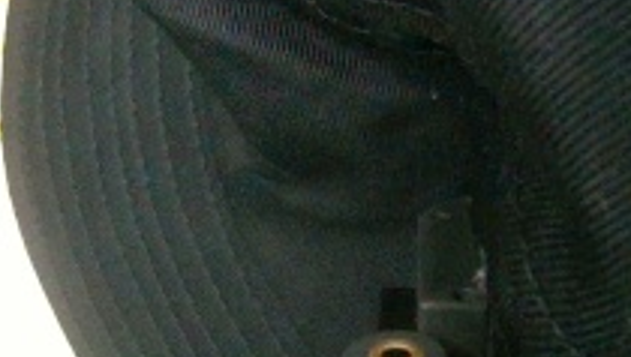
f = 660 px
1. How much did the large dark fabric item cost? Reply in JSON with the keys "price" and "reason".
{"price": null, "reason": "The photo can't show what it cost."}
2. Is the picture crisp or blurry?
Fairly blurry and grainy
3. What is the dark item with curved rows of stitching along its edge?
It looks like a hat
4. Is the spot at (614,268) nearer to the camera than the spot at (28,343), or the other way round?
The spot at (614,268) is in front.
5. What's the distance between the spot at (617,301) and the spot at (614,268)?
About 0.004 meters.
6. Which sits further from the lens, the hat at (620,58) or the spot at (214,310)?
The spot at (214,310) is the farther one.
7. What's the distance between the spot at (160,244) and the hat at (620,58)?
Roughly 0.136 meters in a straight line.
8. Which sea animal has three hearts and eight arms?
An octopus
